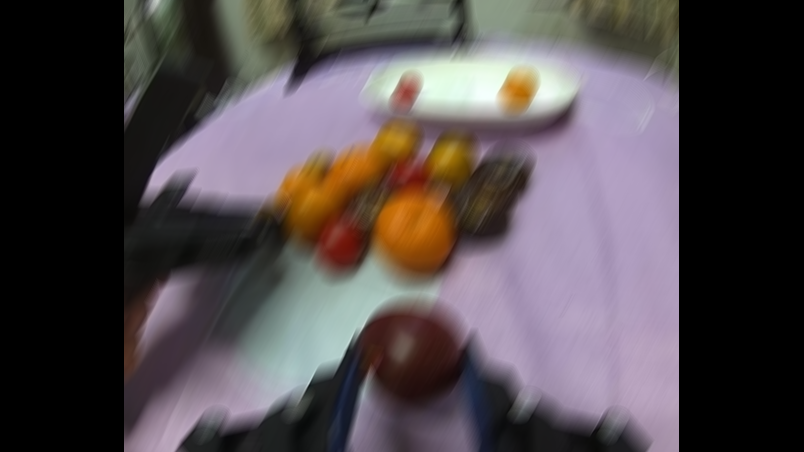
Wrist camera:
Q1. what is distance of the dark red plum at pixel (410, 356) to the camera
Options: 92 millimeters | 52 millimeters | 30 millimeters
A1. 92 millimeters

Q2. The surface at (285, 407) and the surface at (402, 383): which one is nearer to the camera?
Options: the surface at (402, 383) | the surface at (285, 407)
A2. the surface at (285, 407)

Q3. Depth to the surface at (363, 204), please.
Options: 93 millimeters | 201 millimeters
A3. 201 millimeters

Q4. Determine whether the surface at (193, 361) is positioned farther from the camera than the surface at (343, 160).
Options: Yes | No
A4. No

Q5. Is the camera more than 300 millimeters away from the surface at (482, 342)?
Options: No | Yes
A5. No

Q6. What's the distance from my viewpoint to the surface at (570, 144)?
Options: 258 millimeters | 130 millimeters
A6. 258 millimeters

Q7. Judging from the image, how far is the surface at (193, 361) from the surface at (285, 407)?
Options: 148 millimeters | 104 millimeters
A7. 148 millimeters

